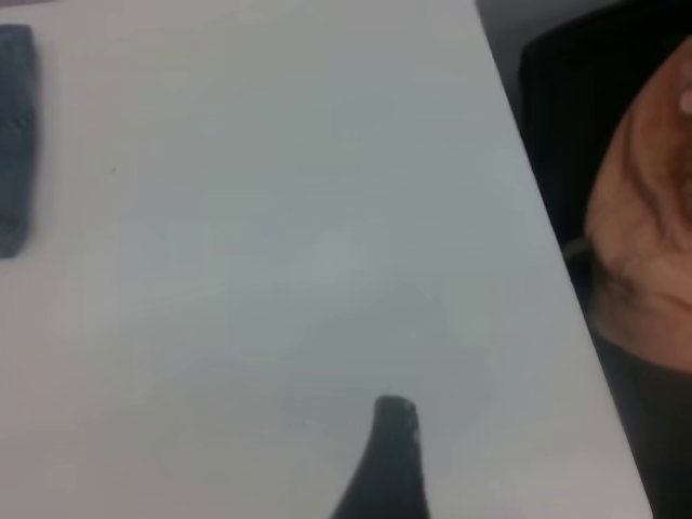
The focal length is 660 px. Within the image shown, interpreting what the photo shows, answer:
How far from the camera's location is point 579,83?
838 mm

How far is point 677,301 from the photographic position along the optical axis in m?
0.55

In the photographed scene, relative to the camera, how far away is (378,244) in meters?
0.50

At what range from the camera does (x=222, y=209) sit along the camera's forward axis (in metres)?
0.53

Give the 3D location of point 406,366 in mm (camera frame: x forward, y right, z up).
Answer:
(450, 45, -69)

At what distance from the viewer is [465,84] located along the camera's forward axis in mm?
580

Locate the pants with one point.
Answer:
(13, 140)

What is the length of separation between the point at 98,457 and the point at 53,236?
0.610 feet

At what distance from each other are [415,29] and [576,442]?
39.6cm

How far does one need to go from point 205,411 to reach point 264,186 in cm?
18.9

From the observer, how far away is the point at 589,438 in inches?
16.48

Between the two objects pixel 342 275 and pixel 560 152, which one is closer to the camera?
pixel 342 275

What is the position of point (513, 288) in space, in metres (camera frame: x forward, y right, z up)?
(0.476, 0.125, -0.017)

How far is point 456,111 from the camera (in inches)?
22.24

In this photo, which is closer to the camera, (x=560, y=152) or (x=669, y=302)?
(x=669, y=302)

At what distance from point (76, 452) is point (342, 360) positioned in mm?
183

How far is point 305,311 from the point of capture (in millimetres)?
475

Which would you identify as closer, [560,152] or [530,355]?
[530,355]
